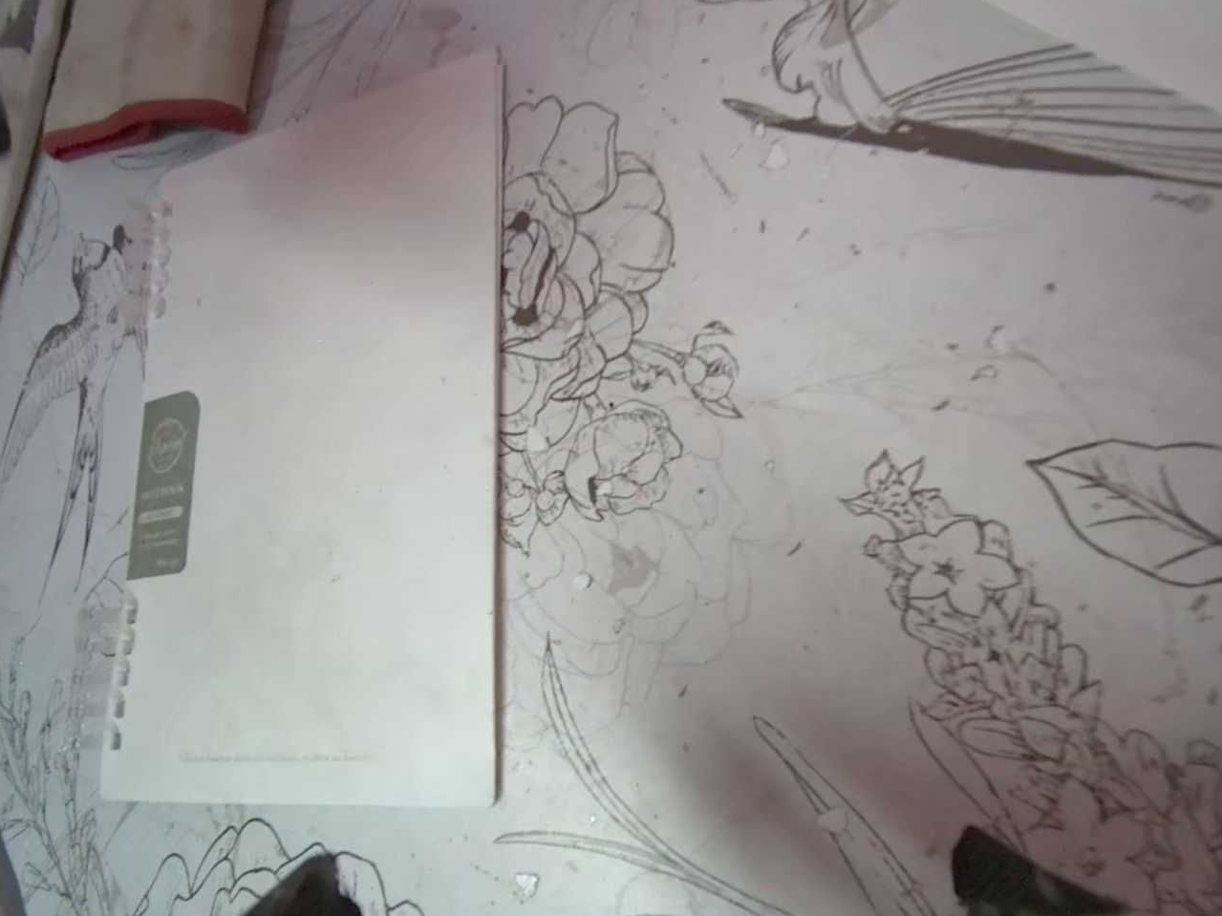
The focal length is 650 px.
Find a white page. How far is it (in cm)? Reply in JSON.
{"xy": [315, 644], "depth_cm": 19.2}
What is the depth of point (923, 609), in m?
0.135
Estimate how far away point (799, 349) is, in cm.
15.4
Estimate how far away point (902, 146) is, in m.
0.153
